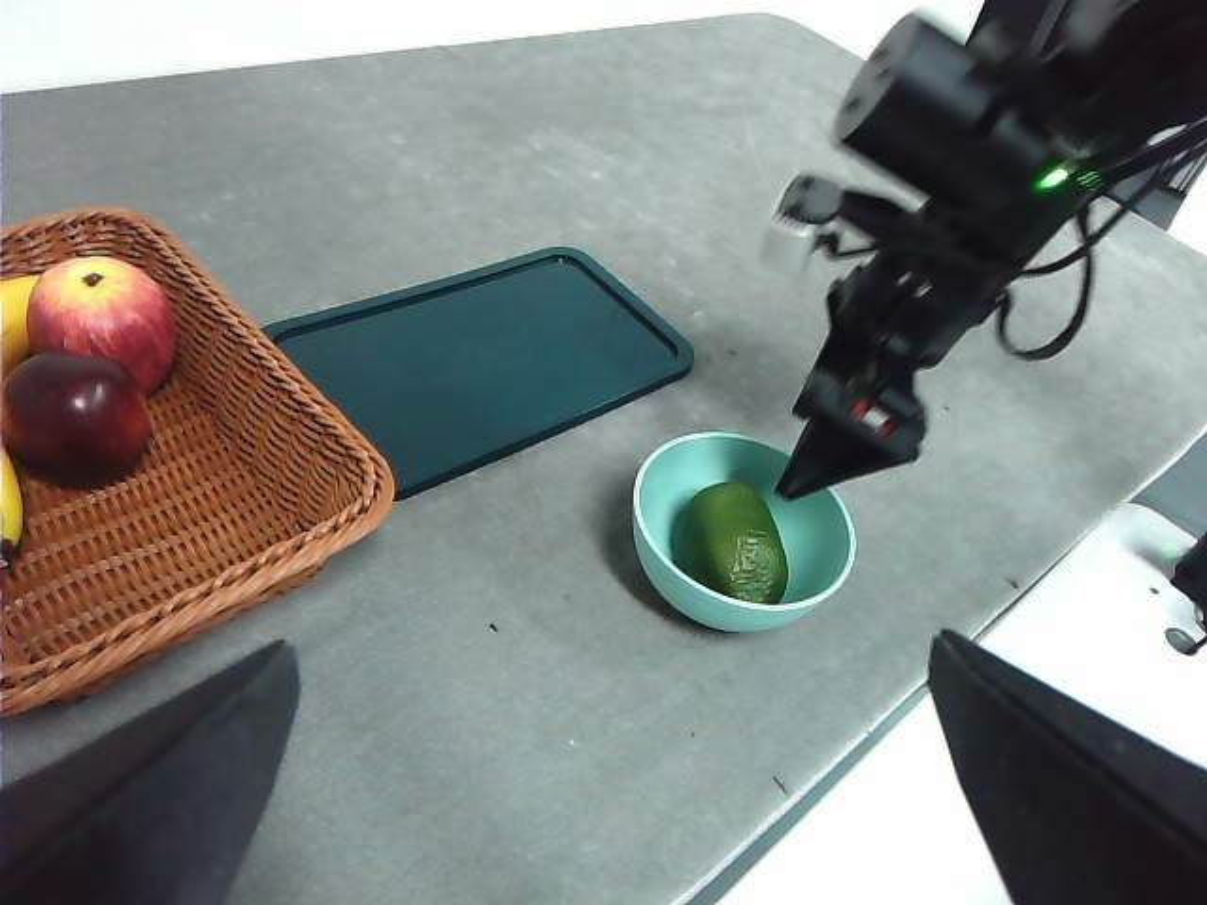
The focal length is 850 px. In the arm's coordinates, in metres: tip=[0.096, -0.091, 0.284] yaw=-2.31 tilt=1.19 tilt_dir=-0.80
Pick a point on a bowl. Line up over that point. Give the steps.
Bowl: pixel (649, 510)
Spot straight below the gripper: below the picture
Offset right in the picture ≈ 0.057 m
Offset up in the picture ≈ 0.260 m
Picture right, in the arm's axes = (cos(yaw), sin(yaw)) = (cos(-2.31), sin(-2.31)) = (-0.674, -0.739)
Picture up, in the arm's axes = (-sin(yaw), cos(yaw)) = (0.739, -0.674)
Move = offset right × picture right + offset up × picture up = 0.057 × (-0.674, -0.739) + 0.260 × (0.739, -0.674) = (0.154, -0.217) m
Goal = tip + move = (0.096, -0.091) + (0.154, -0.217) = (0.250, -0.308) m
Distance to move = √(0.154² + (-0.217)²) = 0.266 m
Lined up already (within 0.02 m)? 0.266 ≥ 0.02, so no
